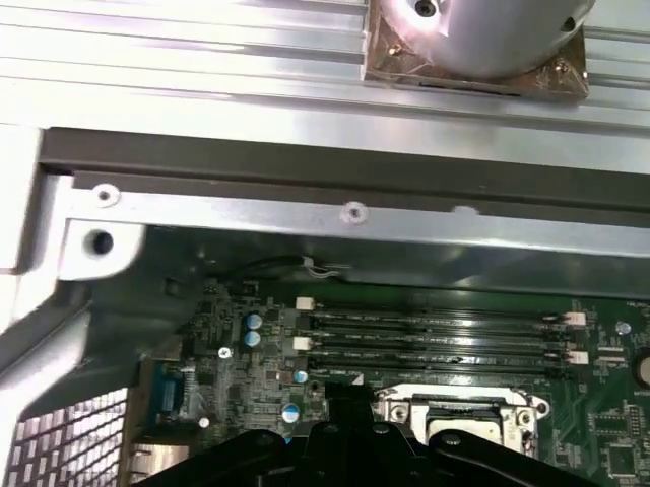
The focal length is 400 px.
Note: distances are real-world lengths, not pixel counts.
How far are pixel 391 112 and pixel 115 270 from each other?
9.31 inches

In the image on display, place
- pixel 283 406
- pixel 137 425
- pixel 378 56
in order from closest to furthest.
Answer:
1. pixel 137 425
2. pixel 283 406
3. pixel 378 56

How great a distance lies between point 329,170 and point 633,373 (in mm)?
248

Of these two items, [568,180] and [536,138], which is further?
[536,138]

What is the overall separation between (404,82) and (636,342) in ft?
0.72

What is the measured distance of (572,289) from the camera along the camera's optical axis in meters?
0.22

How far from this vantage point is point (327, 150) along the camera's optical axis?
0.09 meters

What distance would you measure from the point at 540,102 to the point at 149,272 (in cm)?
28.5

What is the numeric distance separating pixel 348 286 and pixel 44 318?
16.7 centimetres

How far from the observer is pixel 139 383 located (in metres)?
0.19

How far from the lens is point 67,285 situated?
81 millimetres

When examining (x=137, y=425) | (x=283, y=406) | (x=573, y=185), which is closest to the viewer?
(x=573, y=185)

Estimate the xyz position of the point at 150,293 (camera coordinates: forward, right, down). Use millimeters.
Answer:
(128, -56, 14)

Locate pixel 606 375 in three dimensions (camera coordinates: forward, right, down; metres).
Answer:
(0.231, 0.164, 0.074)

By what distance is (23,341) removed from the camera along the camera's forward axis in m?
0.08

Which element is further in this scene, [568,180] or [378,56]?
[378,56]

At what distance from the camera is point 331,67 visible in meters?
0.28

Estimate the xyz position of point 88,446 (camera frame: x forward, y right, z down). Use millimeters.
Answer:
(148, -88, 74)

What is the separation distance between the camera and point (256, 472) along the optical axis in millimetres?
100

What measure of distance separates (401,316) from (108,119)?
220 mm

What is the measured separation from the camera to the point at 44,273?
76mm

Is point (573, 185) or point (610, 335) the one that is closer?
point (573, 185)

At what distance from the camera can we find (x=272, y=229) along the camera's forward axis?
8.1 centimetres
